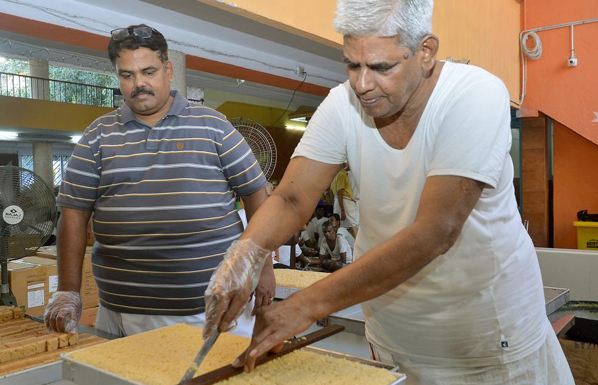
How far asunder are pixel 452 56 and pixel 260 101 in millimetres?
7796

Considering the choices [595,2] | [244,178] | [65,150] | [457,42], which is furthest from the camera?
[65,150]

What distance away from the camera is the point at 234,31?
502cm

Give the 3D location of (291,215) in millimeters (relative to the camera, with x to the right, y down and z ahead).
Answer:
(-21, 61, 1453)

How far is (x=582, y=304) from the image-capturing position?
13.3 ft

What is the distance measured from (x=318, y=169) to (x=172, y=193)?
0.67 meters

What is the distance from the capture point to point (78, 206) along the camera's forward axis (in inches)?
78.7

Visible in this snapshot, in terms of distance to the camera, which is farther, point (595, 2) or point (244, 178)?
point (595, 2)

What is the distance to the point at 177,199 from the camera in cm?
191

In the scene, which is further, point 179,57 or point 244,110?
point 244,110

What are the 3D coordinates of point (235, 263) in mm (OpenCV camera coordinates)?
(-150, 168, 1261)

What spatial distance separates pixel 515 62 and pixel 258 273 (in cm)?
764

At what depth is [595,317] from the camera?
389 centimetres

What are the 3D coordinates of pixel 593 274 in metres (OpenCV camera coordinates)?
(2.47, 0.69, 4.55)

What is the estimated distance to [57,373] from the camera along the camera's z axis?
1444 mm

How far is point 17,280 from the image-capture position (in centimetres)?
348

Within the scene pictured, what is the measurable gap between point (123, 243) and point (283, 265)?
115 inches

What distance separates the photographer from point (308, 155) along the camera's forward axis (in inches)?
57.7

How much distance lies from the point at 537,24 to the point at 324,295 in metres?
8.15

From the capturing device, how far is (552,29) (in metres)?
7.83

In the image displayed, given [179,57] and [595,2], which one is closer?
[179,57]

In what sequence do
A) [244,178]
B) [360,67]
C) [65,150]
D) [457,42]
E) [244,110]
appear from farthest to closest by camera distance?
[65,150] → [244,110] → [457,42] → [244,178] → [360,67]

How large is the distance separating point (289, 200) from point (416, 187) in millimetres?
342
